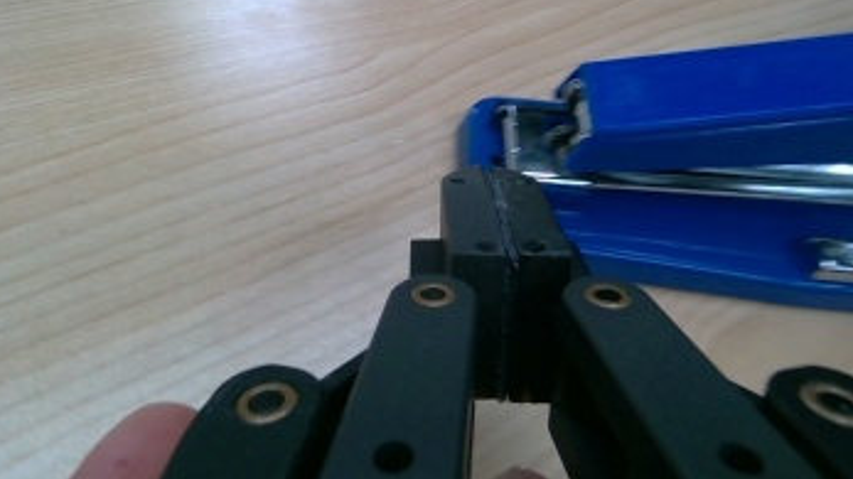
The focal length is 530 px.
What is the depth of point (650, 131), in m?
0.109
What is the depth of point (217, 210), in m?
0.126
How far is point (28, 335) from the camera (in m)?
0.104
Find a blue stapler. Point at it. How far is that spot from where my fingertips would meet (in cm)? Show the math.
Where the fingertips would meet: pixel (481, 234), depth ≈ 11.2 cm
Blue stapler: pixel (738, 165), depth ≈ 11.5 cm
Ahead = object depth - fingertip depth = 11.5 - 11.2 = 0.3 cm
Right of the fingertips ≈ 5.6 cm
Down from the fingertips ≈ -1.5 cm
Distance = sqrt(ahead^2 + right^2 + down^2) = sqrt(0.3^2 + 5.6^2 + (-1.5)^2) = 5.8 cm
